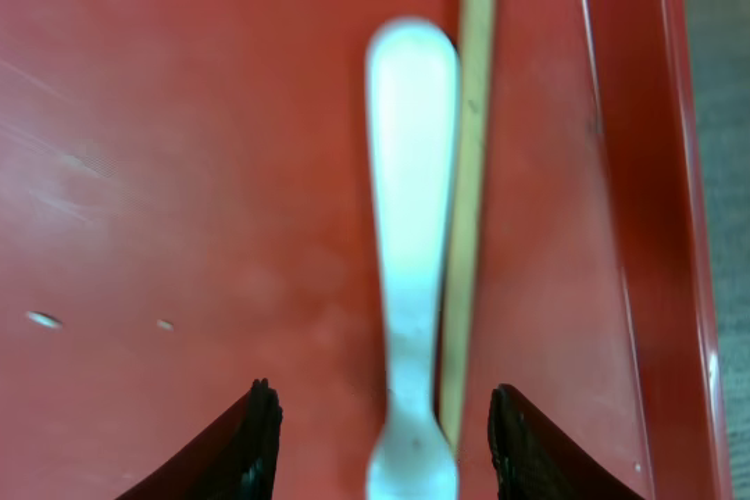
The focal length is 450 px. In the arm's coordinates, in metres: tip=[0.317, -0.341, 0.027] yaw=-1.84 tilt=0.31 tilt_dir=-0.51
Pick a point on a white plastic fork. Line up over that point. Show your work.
White plastic fork: at (410, 278)
Spot straight below the gripper: (373, 350)
Gap right in the picture: about 0.009 m
Gap up in the picture: about 0.023 m
Picture right, in the arm's axes = (cos(yaw), sin(yaw)) = (cos(-1.84), sin(-1.84)) = (-0.266, -0.964)
Picture up, in the arm's axes = (-sin(yaw), cos(yaw)) = (0.964, -0.266)
Move = gap right * picture right + gap up * picture up = 0.009 * (-0.266, -0.964) + 0.023 * (0.964, -0.266) = (0.020, -0.015) m
Target = tip + move = (0.317, -0.341) + (0.020, -0.015) = (0.337, -0.356) m
Length of the move = sqrt(0.020^2 + (-0.015)^2) = 0.025 m
Lined up already (within 0.02 m)? 0.025 >= 0.02, so no
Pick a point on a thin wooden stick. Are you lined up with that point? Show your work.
Thin wooden stick: at (465, 238)
Spot straight below the gripper: (373, 350)
Gap right in the picture: about 0.025 m
Gap up in the picture: about 0.033 m
Picture right, in the arm's axes = (cos(yaw), sin(yaw)) = (cos(-1.84), sin(-1.84)) = (-0.266, -0.964)
Picture up, in the arm's axes = (-sin(yaw), cos(yaw)) = (0.964, -0.266)
Move = gap right * picture right + gap up * picture up = 0.025 * (-0.266, -0.964) + 0.033 * (0.964, -0.266) = (0.025, -0.033) m
Target = tip + move = (0.317, -0.341) + (0.025, -0.033) = (0.342, -0.374) m
Length of the move = sqrt(0.025^2 + (-0.033)^2) = 0.041 m
Lined up (within 0.02 m)? 0.041 >= 0.02, so no
